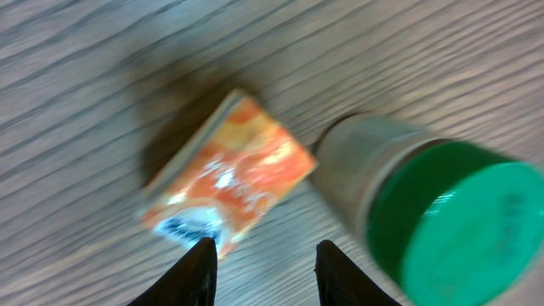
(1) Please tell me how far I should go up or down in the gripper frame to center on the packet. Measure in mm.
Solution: Up: 18mm
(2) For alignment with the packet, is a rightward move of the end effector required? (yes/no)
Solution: No
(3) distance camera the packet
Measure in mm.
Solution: 117mm
